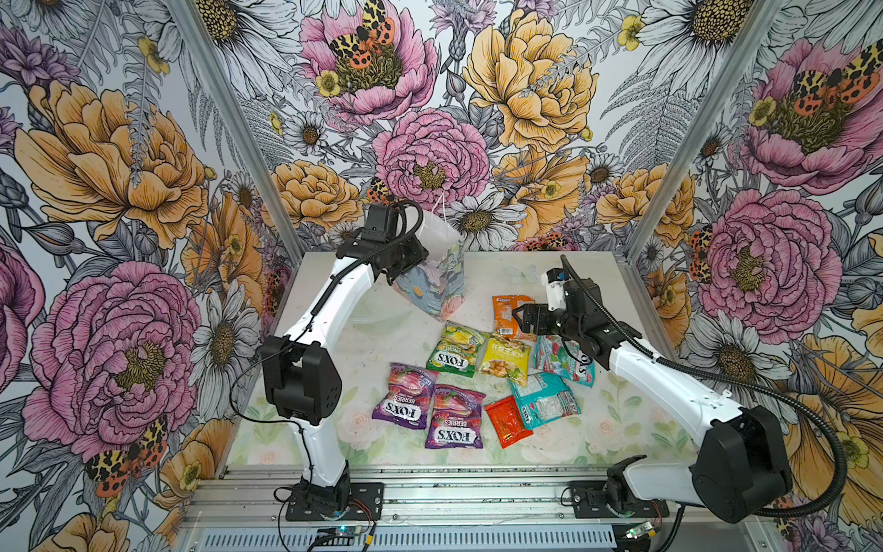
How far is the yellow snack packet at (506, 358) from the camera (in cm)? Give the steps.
Edges: (485, 351), (528, 366)
Actual size ≈ 12.3 cm
Size in the image = √((528 − 485)² + (366 − 351)²) = 46 px
Focal length ≈ 350 px
Distance from the camera = focal length × actual size ÷ size in the image = 350 × 12.3 ÷ 46 = 93.6 cm
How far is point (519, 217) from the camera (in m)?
1.164
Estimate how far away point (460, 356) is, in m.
0.951
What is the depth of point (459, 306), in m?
1.088
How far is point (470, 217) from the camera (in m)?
1.163
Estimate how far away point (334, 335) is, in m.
0.535
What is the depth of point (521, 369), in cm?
92.3
